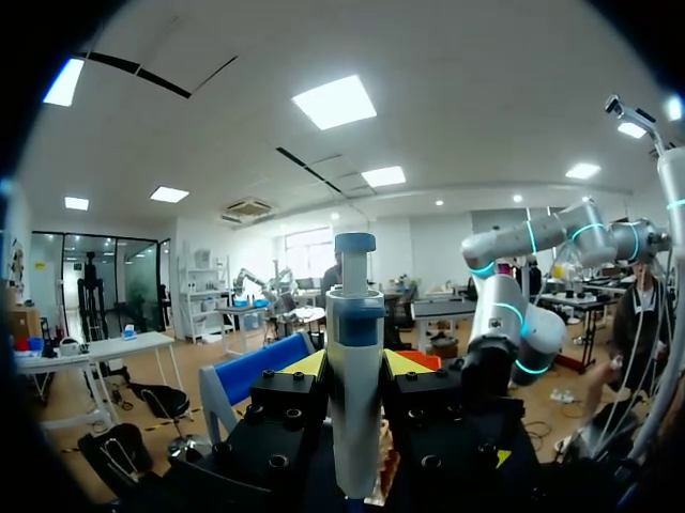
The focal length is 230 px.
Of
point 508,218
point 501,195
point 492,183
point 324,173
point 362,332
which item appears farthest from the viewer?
point 508,218

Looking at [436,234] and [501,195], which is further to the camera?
[436,234]

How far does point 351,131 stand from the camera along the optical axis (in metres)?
2.11

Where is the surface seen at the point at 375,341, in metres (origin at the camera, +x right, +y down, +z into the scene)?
(0.008, 0.029, 0.086)

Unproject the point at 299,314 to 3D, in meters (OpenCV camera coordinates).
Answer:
(-0.579, 0.497, 2.325)

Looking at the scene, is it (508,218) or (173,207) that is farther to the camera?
(508,218)

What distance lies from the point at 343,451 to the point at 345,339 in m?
0.06

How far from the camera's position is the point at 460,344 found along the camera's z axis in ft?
9.74

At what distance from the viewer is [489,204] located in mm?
4409

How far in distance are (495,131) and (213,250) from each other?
18.341 ft

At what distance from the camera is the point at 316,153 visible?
2.50 metres

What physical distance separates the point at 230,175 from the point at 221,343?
115.88 inches

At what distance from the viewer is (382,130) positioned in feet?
6.96

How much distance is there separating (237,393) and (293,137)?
2.46m

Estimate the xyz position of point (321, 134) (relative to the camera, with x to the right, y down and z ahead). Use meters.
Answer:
(-0.344, -1.422, 2.099)

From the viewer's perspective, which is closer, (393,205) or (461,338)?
(461,338)

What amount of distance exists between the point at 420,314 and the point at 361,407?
202.9 centimetres

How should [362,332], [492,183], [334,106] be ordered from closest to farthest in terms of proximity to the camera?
1. [362,332]
2. [334,106]
3. [492,183]

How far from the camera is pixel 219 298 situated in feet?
14.45

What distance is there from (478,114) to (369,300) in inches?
100.96

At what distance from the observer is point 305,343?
1.674 ft

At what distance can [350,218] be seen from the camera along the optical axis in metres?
5.34

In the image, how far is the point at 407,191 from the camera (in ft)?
12.81
